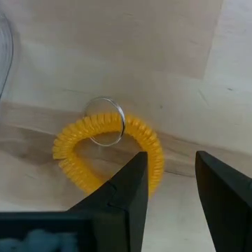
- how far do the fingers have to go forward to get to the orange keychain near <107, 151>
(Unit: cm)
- 1.1 centimetres.
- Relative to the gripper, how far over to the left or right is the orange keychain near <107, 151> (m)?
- 0.035 metres left.
